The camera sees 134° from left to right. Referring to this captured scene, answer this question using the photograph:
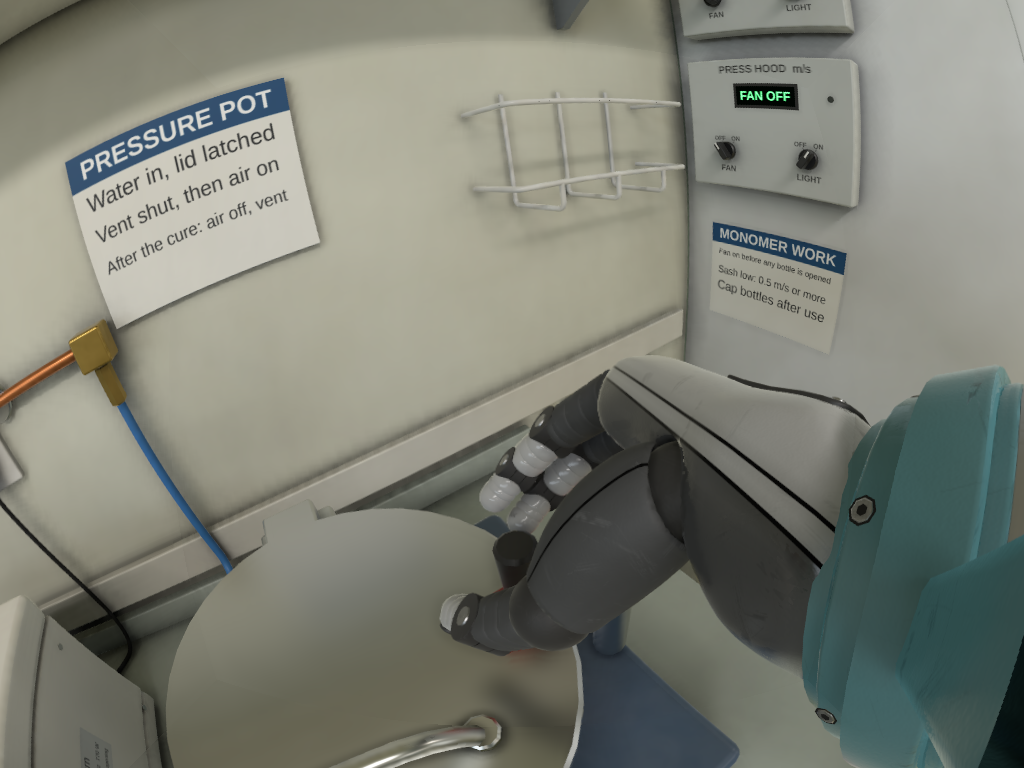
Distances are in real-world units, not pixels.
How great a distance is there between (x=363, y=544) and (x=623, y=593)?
0.191 m

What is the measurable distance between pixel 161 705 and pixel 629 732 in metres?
0.489

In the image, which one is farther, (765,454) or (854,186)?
(854,186)

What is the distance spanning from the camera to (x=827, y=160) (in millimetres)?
373

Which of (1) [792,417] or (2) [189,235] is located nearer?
(1) [792,417]

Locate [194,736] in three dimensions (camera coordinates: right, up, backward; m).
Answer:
(-0.154, -0.171, -0.122)

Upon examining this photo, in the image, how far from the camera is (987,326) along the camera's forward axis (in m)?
0.285

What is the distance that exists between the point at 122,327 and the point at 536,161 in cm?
46.2

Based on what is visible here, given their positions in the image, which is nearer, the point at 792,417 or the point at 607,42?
the point at 792,417

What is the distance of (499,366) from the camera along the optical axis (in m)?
0.537

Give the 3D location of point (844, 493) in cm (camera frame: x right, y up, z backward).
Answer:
(4.6, -1.5, -4.7)

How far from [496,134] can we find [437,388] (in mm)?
293

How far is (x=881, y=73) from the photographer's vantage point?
27.7 cm

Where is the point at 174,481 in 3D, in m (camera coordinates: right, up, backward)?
(-0.352, -0.102, -0.353)

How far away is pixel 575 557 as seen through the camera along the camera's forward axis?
8.5 centimetres

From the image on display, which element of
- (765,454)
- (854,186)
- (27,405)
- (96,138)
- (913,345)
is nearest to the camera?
(765,454)

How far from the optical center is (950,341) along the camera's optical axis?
337mm

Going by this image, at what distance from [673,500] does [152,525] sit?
522 millimetres

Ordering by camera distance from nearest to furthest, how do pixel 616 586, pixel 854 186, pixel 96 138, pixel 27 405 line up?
pixel 616 586 → pixel 96 138 → pixel 27 405 → pixel 854 186

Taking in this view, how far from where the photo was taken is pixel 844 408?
63 millimetres

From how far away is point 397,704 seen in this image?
0.487ft

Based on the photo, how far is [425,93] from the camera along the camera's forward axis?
35.6cm

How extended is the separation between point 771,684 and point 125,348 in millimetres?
650
